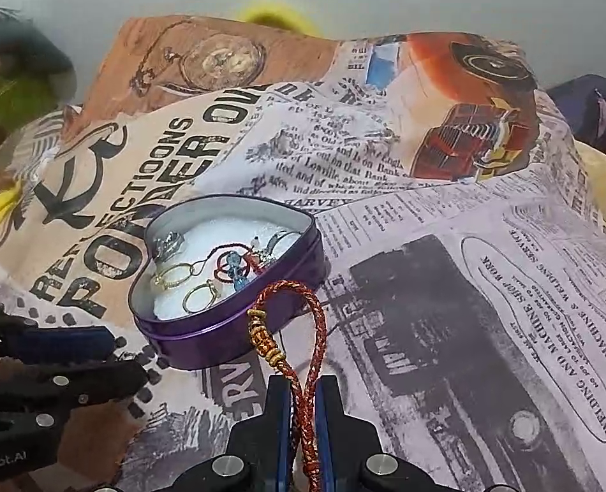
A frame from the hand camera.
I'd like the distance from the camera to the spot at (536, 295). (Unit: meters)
0.173 m
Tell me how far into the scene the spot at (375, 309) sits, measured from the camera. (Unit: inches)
7.2 in
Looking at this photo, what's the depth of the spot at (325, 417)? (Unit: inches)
3.6 in
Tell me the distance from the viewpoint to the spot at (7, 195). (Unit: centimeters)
53.6 cm
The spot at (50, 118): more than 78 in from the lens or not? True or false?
False
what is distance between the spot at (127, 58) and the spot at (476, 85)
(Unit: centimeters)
55.1 cm
